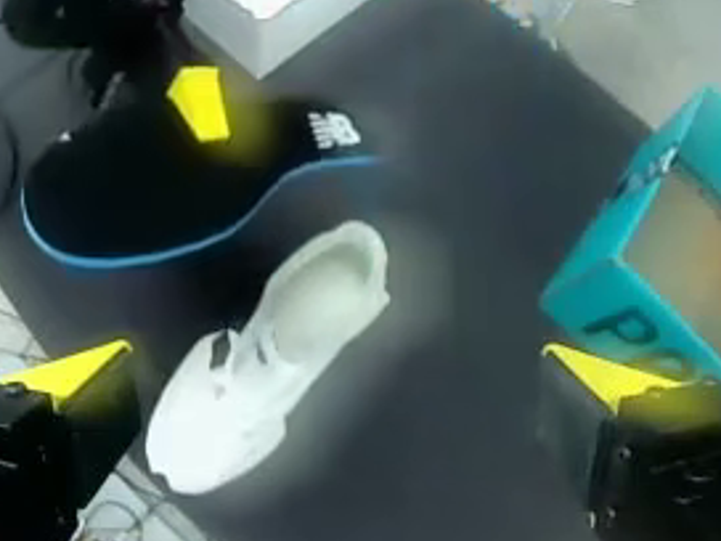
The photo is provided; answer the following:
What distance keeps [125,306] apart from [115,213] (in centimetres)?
33.5

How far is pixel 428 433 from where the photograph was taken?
21.12 inches

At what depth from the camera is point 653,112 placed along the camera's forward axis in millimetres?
1653

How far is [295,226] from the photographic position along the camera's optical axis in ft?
1.887

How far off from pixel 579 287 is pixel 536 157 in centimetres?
20.0

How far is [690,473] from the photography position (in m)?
0.072

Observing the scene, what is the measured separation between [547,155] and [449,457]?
14.45 inches

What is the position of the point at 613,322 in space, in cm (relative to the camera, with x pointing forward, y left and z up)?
(50.2, -24.2, -5.9)

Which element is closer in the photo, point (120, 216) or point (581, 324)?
point (120, 216)

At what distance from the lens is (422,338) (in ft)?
1.844

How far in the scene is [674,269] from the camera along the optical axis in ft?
2.007

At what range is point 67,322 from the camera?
0.513 meters

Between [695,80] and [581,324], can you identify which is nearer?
[581,324]

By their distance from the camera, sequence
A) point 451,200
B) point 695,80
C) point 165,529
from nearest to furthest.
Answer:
point 451,200
point 165,529
point 695,80

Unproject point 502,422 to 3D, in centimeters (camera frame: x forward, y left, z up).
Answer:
(54.8, -14.3, -16.0)

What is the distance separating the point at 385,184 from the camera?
0.603m

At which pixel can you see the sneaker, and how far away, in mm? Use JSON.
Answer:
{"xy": [271, 359], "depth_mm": 377}

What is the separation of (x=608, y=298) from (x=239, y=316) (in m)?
0.349
